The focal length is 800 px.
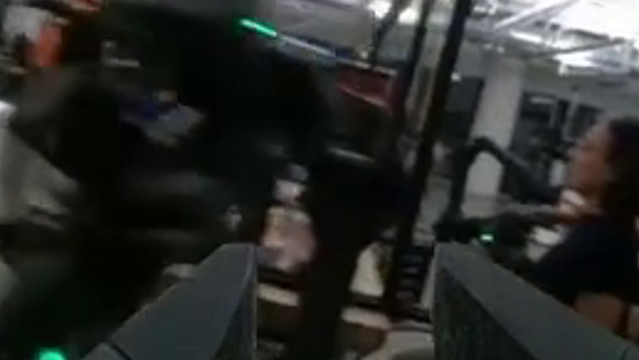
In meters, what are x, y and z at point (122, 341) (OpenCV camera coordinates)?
(-0.018, 0.015, 0.073)

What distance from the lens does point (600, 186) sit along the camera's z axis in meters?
2.293

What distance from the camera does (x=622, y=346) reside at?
77 mm

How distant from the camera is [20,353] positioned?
359 mm

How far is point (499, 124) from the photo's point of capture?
5.503 meters

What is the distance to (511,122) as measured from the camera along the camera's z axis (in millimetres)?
5494

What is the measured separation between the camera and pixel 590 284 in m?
2.201

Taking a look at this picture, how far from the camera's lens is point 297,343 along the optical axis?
0.728 metres

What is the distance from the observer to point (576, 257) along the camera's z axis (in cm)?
221.8

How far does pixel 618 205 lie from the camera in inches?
89.81

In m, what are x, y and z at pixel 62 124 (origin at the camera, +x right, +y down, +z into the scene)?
(-0.121, -0.026, 0.370)
